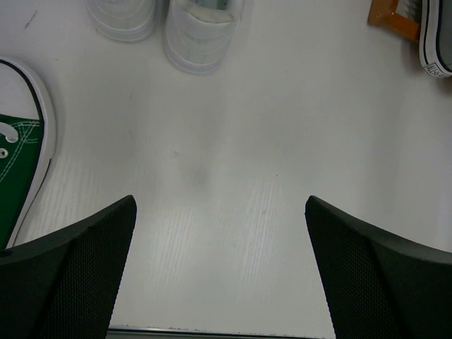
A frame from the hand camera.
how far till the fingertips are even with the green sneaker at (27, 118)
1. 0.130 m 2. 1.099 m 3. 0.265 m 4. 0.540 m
1

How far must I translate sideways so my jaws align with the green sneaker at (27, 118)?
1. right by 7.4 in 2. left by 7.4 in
2

